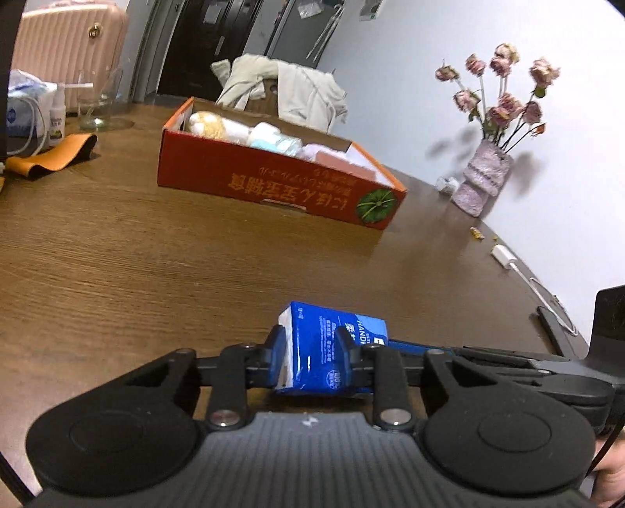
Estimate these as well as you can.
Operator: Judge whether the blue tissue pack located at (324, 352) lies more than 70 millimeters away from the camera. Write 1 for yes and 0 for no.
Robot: 1
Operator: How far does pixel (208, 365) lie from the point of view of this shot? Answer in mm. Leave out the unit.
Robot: 96
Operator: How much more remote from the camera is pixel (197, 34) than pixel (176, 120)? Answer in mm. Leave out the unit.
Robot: 2904
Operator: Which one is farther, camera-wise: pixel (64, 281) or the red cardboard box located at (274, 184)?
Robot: red cardboard box located at (274, 184)
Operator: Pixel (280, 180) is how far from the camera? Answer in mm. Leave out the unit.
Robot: 338
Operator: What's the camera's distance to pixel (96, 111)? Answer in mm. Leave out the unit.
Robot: 362
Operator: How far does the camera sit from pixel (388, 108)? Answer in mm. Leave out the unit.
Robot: 1453
